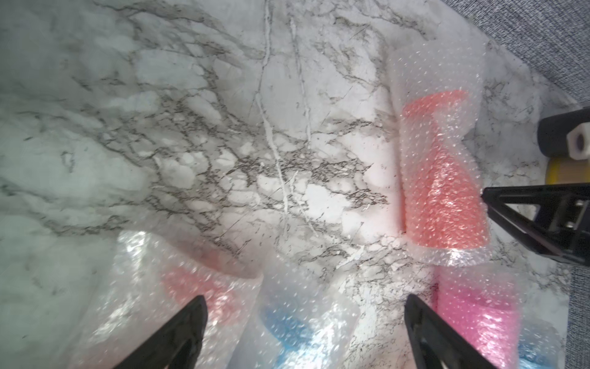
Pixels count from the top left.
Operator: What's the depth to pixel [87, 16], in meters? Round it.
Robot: About 0.17 m.
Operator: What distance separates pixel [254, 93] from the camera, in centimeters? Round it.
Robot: Around 22 cm.
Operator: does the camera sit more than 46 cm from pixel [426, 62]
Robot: No
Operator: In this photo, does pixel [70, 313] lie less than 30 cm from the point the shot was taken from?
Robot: Yes
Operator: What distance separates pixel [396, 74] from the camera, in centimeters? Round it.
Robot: 28 cm, roughly.
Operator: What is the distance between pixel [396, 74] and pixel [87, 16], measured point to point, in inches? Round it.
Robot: Somewhere around 13 in.
